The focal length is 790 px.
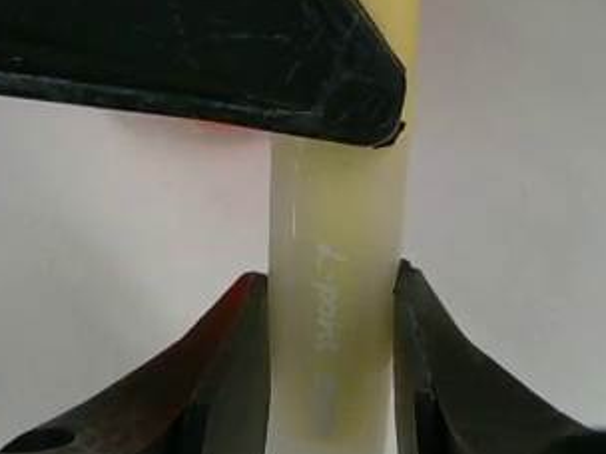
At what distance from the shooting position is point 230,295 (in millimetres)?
132

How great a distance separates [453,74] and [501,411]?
412 millimetres

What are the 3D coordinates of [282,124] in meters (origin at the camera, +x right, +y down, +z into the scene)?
(-0.003, -0.016, 0.121)

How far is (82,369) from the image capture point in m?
0.441

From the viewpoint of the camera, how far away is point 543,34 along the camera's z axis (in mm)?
470

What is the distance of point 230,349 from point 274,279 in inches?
1.47

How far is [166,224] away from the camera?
0.468 metres

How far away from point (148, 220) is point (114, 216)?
0.022 m

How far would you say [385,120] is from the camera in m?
0.123

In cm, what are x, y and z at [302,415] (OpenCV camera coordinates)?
(0.0, 3.4, 14.6)

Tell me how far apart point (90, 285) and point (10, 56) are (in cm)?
36.2

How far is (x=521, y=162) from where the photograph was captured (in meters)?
0.438

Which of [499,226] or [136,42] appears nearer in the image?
[136,42]

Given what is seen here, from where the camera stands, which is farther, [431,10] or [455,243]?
[431,10]

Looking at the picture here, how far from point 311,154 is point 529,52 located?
37.5cm

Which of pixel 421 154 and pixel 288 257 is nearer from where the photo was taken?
pixel 288 257

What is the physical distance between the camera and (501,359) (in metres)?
0.396

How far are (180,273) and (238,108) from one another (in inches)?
13.41

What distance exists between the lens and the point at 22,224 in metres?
0.488

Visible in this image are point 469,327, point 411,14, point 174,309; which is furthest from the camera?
point 174,309

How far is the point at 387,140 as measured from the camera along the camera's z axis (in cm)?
12.6

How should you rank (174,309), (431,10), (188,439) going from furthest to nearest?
(431,10) > (174,309) > (188,439)

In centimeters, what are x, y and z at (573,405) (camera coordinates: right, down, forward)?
(13.2, 8.7, 38.0)
